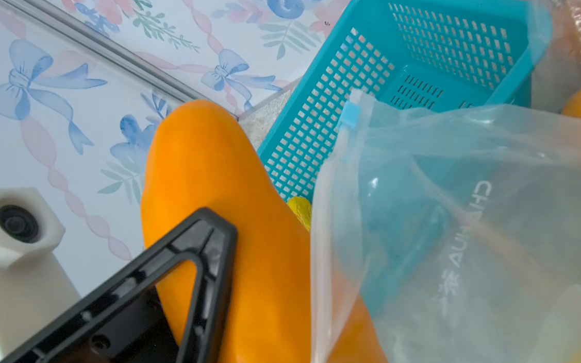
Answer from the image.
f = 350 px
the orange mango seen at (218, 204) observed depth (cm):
12
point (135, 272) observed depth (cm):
12
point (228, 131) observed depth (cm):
13
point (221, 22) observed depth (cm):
64
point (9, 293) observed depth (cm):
15
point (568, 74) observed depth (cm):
23
